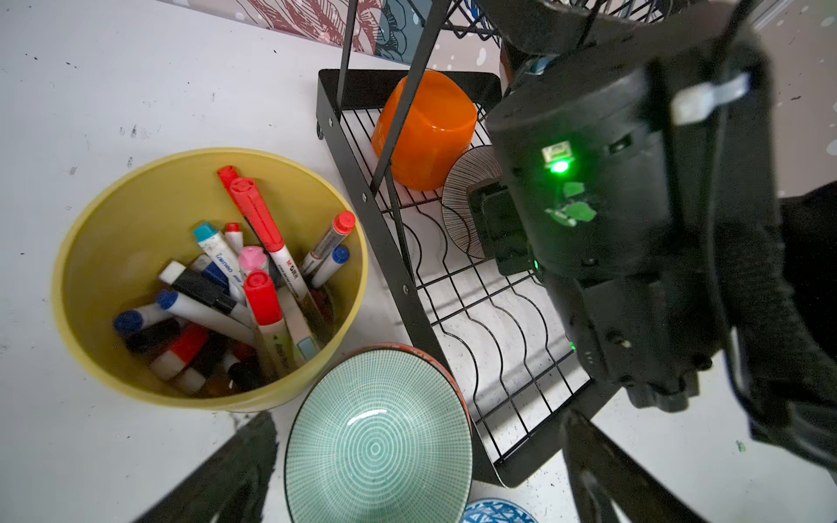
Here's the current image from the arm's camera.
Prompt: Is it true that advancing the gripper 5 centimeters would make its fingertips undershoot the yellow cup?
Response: yes

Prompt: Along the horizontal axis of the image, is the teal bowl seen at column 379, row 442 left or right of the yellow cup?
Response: right

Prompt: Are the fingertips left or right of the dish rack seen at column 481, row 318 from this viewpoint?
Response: left

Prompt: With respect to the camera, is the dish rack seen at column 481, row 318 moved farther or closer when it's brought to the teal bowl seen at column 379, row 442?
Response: closer

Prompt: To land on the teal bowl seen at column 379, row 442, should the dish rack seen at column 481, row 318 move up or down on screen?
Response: down

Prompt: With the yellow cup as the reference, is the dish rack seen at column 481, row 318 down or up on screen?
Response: down

